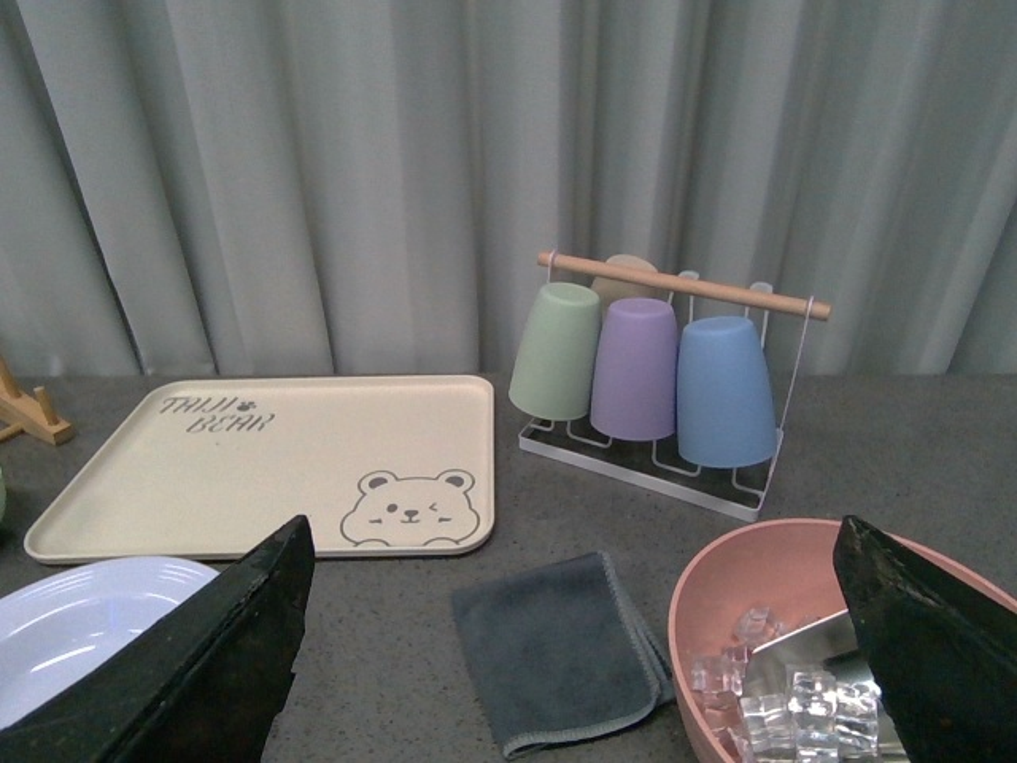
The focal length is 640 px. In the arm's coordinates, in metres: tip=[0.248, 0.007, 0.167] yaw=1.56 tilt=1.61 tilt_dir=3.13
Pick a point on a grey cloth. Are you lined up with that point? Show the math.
Grey cloth: at (566, 666)
Spot straight below the gripper: below the image
Error right in the image ≈ 0.021 m
Error up in the image ≈ 0.200 m
Image right, in the arm's axes = (cos(yaw), sin(yaw)) = (cos(1.56), sin(1.56)) = (0.011, 1.000)
Image up, in the arm's axes = (-sin(yaw), cos(yaw)) = (-1.000, 0.011)
Move = error right × image right + error up × image up = 0.021 × (0.011, 1.000) + 0.200 × (-1.000, 0.011) = (-0.200, 0.023) m
Goal = tip + move = (0.248, 0.007) + (-0.200, 0.023) = (0.048, 0.030) m
Distance to move = √((-0.200)² + 0.023²) = 0.201 m
Lined up (within 0.02 m)? 0.201 ≥ 0.02, so no
